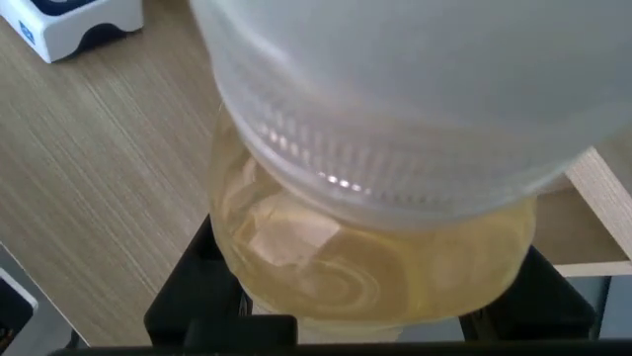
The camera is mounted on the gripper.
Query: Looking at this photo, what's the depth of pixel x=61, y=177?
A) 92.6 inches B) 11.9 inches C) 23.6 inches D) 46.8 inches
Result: B)
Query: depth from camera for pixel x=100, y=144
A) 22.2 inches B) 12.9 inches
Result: B)
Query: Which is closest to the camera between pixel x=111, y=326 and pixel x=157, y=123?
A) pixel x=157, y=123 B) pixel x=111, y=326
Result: B)
